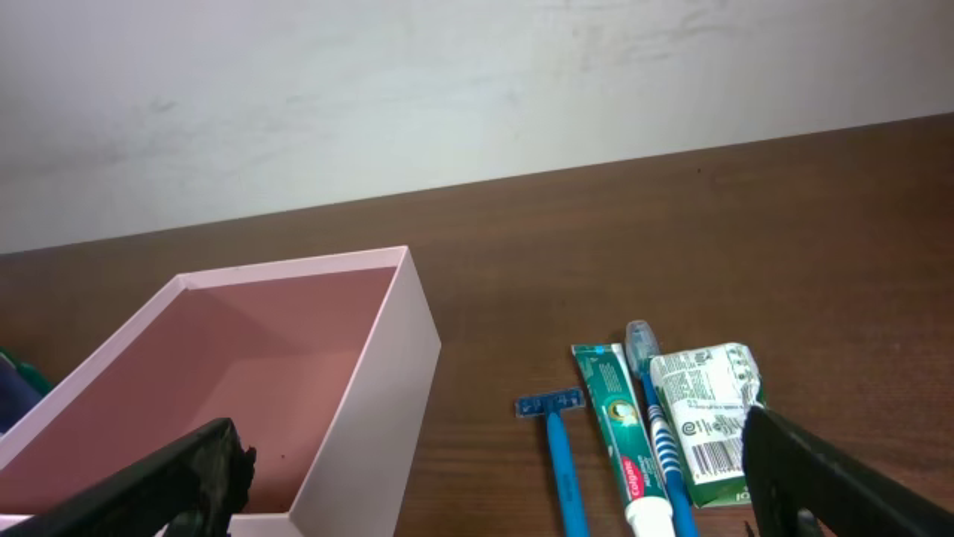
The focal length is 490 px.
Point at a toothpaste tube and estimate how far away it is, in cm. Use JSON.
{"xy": [601, 358], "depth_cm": 31.5}
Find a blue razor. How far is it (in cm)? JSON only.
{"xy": [538, 404], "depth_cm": 30.1}
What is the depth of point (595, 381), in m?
0.298
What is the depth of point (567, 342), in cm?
35.3
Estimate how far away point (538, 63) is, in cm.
54.5
